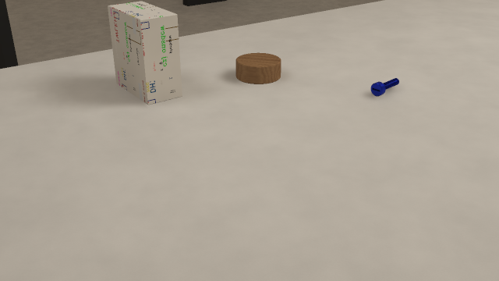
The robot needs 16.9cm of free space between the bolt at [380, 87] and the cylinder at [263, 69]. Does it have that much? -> No.
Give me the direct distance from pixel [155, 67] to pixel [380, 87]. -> Roughly 24.1cm.
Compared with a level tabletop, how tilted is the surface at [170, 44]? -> Roughly 90 degrees.
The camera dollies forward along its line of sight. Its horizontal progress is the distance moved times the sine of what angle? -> Roughly 64 degrees.
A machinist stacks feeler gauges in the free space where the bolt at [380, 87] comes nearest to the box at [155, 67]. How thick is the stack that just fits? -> Roughly 20.8cm.
